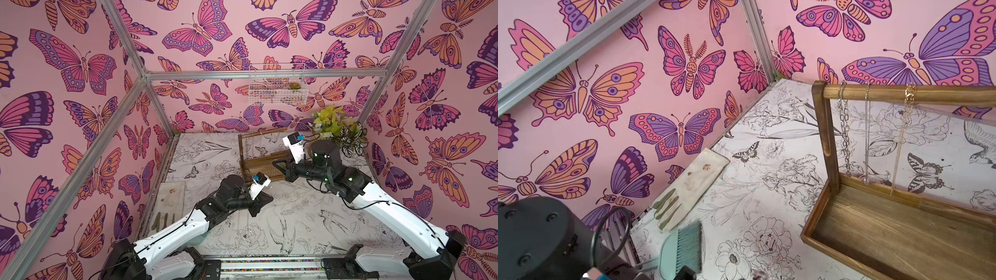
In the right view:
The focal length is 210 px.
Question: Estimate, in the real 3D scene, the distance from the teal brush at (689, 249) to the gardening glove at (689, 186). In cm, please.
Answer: 18.4

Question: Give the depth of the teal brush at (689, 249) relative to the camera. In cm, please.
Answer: 50.9

